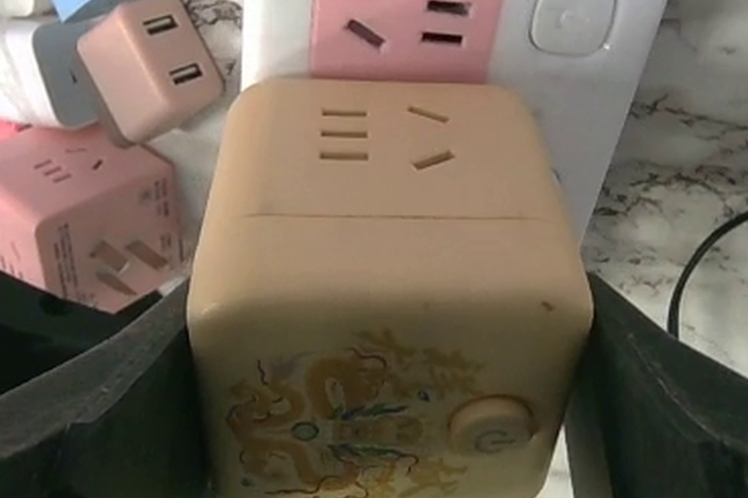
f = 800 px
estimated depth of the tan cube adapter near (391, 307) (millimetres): 106
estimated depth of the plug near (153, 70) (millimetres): 257
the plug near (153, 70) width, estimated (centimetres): 4
